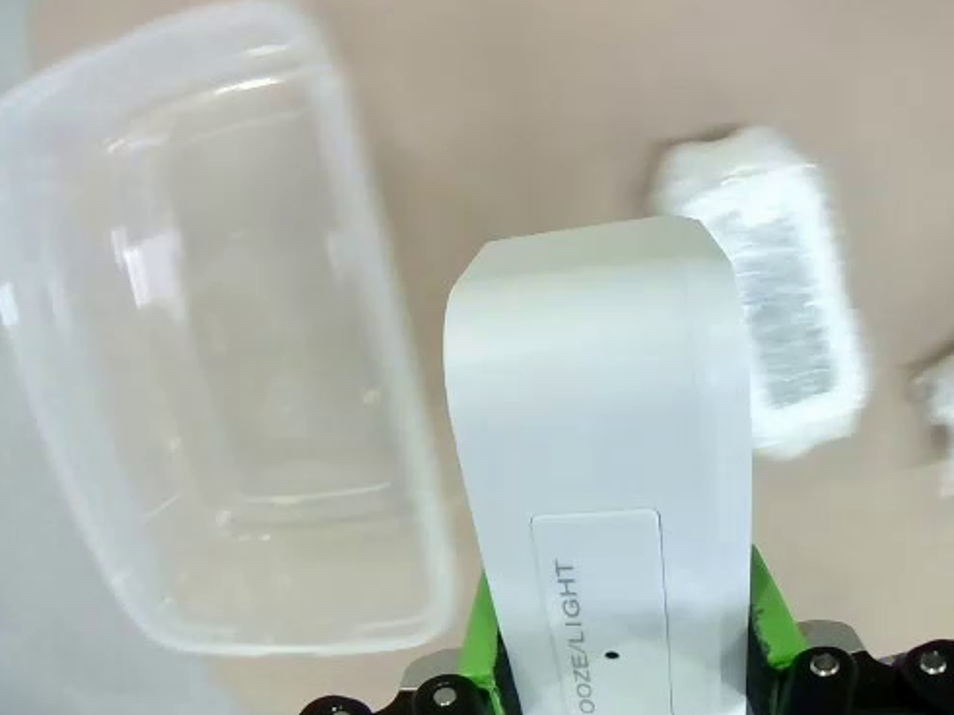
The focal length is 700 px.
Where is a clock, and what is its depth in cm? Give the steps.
Position in the image: (601, 484)
Edges: (475, 526), (750, 506)
Size in the image = sqrt((750 - 475)^2 + (526 - 506)^2) = 276 px
Real size ≈ 4.4 cm
Distance from the camera = focal length * real size / size in the image = 700 * 4.4 / 276 = 11.2 cm
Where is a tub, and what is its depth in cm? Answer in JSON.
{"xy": [37, 370], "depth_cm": 28.9}
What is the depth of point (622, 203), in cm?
37.3
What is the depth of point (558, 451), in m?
0.106
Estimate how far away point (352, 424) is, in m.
0.415
